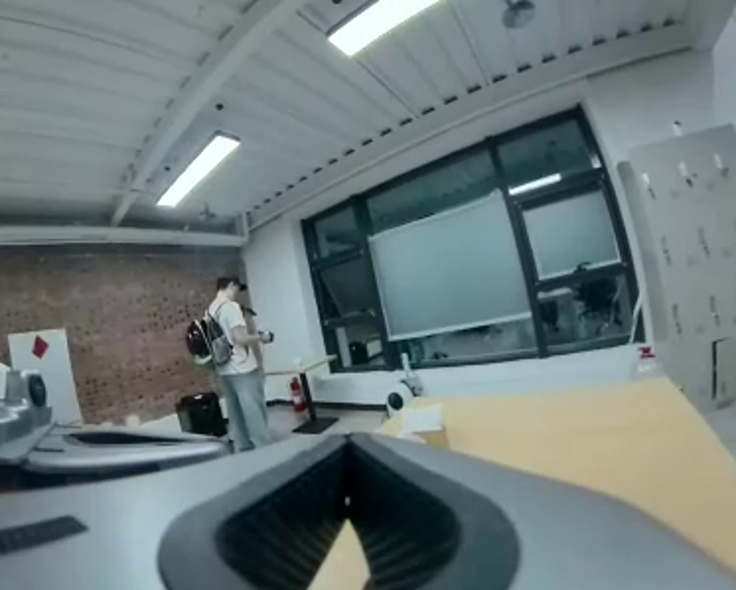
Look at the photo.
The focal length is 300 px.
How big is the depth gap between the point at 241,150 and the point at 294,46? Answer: That's about 3.3 ft.
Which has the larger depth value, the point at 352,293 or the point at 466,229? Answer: The point at 352,293 lies farther out.
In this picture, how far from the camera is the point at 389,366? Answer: Around 11.2 ft.
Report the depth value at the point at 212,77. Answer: It's roughly 4.3 ft from the lens.
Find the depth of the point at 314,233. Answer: About 12.8 ft.
